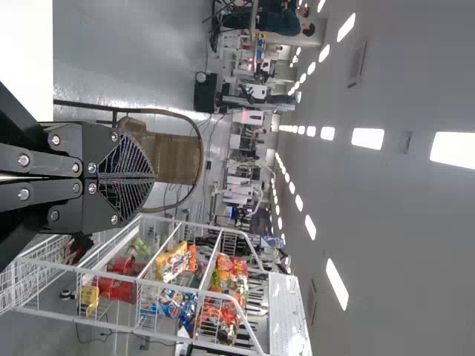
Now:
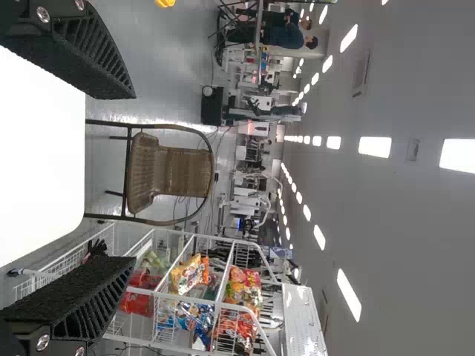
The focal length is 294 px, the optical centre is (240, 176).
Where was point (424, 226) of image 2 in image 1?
[413, 218]
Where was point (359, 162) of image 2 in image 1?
[352, 153]
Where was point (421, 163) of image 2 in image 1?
[413, 156]
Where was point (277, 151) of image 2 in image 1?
[271, 141]
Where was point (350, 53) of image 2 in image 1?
[347, 42]
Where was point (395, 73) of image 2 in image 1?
[391, 65]
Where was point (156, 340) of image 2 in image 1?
[139, 326]
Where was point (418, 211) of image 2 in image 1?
[408, 203]
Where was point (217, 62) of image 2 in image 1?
[212, 48]
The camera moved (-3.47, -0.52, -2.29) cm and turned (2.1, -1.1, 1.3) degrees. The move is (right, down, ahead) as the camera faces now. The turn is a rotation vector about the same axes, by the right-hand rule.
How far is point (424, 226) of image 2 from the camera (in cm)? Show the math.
Match in image 1: (413, 218)
Lens distortion: small
Without the rotation = (413, 218) rotated by (-2.1, 1.1, -1.3) degrees = (423, 226)
Parallax in x = 423 - 424 = -1 px, too small to triangulate
Estimated depth ~ 290.9 cm
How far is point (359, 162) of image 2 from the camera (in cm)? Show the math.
Match in image 1: (352, 153)
Lens distortion: small
Without the rotation = (352, 153) rotated by (-2.1, 1.1, -1.3) degrees = (358, 161)
Parallax in x = 358 - 359 = -1 px, too small to triangulate
Estimated depth ~ 503.3 cm
